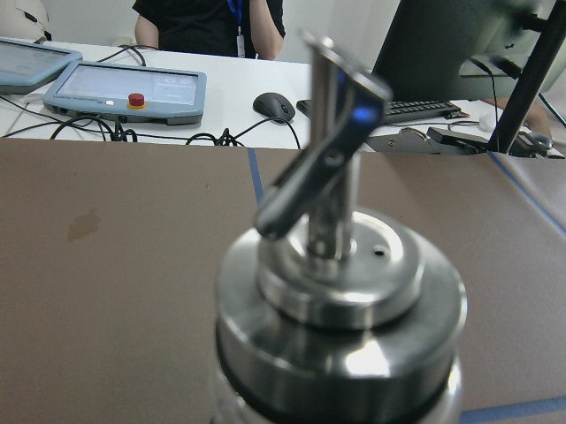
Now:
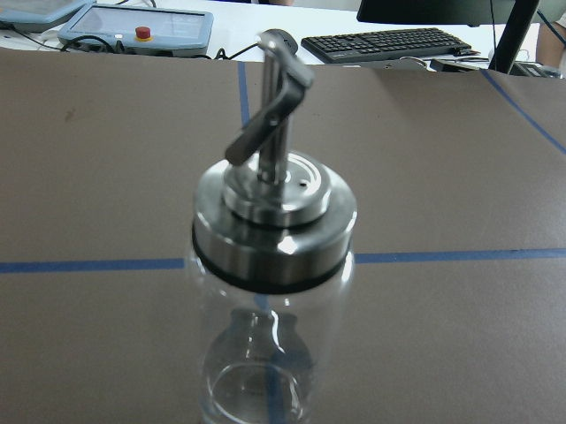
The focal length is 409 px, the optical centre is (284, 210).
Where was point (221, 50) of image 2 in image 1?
[226, 131]
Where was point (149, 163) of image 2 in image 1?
[169, 297]
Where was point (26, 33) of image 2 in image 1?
[7, 94]
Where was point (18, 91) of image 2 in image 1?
[10, 197]
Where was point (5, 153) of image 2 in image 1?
[2, 290]
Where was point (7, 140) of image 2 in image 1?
[2, 270]
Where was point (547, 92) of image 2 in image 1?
[554, 177]
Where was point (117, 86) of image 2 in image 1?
[122, 185]
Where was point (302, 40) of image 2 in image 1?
[298, 103]
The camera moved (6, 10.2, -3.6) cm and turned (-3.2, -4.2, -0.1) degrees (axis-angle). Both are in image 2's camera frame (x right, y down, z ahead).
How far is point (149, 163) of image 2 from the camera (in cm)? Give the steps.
In image 1: (169, 297)
Lens distortion: small
Without the rotation = (169, 297) rotated by (3.2, 4.2, 0.1) degrees = (202, 272)
Disparity in y = 272 - 163 = 109 px
Pixels from centre = 272 - 210 = 62 px
Depth = (focal length * move down - pixels from centre * move ahead) / disparity = (409 * 10.2 - 62 * (-3.6)) / 109 = (4171.8 - (-223.2)) / 109 = 4395 / 109 = 40.3 cm
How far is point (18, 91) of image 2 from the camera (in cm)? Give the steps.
In image 1: (10, 197)
Lens distortion: small
Without the rotation = (10, 197) rotated by (3.2, 4.2, 0.1) degrees = (51, 175)
Disparity in y = 175 - 91 = 84 px
Pixels from centre = 175 - 210 = -35 px
Depth = (focal length * move down - pixels from centre * move ahead) / disparity = (409 * 10.2 - (-35) * (-3.6)) / 84 = (4171.8 - 126) / 84 = 4045.8 / 84 = 48.2 cm
